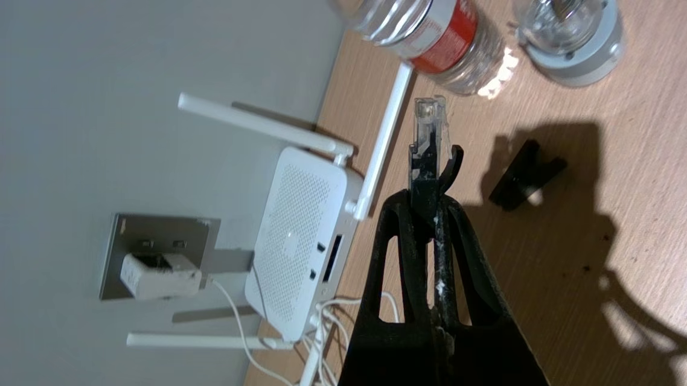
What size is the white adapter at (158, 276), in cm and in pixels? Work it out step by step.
Actual span ≈ 7.5 cm
Endpoints: (120, 277), (201, 275)
Span in pixels = √((201 - 120)² + (277 - 275)²) = 81 px
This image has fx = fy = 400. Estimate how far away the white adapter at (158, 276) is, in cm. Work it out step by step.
Depth = focal length · actual span / span in pixels = 400 · 7.5 / 81 = 37.0 cm
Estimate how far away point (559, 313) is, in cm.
29.4
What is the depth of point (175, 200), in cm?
40.9
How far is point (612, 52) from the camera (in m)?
0.259
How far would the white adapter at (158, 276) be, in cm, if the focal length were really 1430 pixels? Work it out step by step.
Depth = focal length · actual span / span in pixels = 1430 · 7.5 / 81 = 132.4 cm
